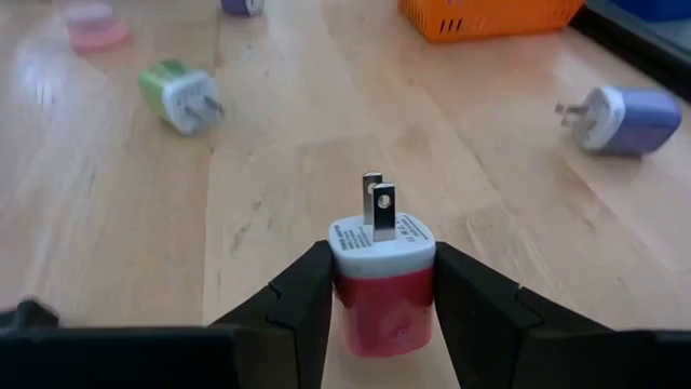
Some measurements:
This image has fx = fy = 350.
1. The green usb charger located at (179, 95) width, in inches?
Close to 1.4in.
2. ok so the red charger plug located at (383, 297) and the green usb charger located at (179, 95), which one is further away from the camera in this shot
That would be the green usb charger.
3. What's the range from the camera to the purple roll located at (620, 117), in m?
Maybe 0.174m.
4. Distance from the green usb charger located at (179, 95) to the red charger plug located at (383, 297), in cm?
Around 15.6cm.
